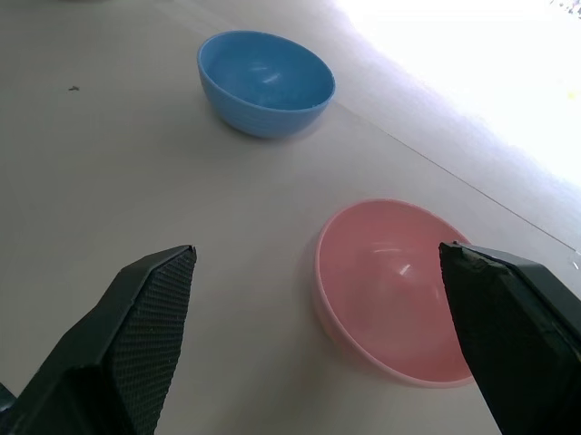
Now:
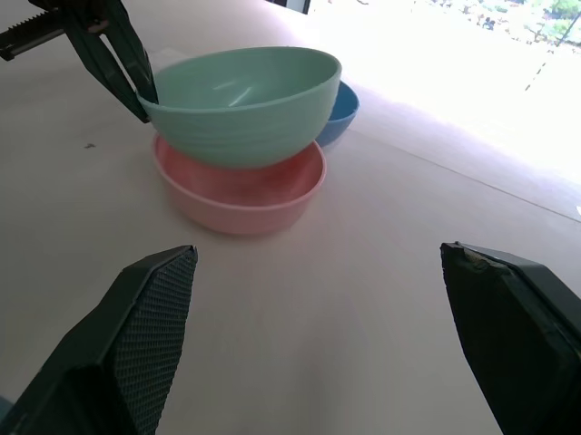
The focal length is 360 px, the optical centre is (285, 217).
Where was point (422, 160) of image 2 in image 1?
[416, 154]
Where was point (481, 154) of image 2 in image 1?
[486, 157]
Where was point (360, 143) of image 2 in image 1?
[353, 126]
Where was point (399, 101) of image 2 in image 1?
[415, 86]
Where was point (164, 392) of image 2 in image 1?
on the gripper
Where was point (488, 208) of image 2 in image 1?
[470, 216]
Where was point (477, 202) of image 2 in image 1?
[461, 208]
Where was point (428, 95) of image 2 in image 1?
[451, 85]
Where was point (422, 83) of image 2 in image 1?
[449, 71]
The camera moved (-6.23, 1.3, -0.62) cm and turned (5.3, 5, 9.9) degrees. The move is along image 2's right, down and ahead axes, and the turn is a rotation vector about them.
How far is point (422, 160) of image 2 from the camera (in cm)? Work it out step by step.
Same point in image 1: (416, 154)
Lens distortion: small
With the camera's turn undone = (416, 154) rotated by (-5.3, -5, -9.9) degrees = (371, 171)
Shift in x = 371 - 422 = -51 px
Pixels from centre = 371 - 285 = 86 px
Depth = (focal length × move right - pixels from centre × move ahead) / shift = (360 × (-6.23) - 86 × (-0.62)) / (-51) = (-2242.8 - (-53.32)) / (-51) = -2189.48 / (-51) = 42.9 cm
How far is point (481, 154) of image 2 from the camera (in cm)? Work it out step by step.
Same point in image 1: (486, 157)
Lens distortion: small
With the camera's turn undone = (486, 157) rotated by (-5.3, -5, -9.9) degrees = (435, 163)
Shift in x = 435 - 481 = -46 px
Pixels from centre = 435 - 285 = 150 px
Depth = (focal length × move right - pixels from centre × move ahead) / shift = (360 × (-6.23) - 150 × (-0.62)) / (-46) = (-2242.8 - (-93)) / (-46) = -2149.8 / (-46) = 46.7 cm
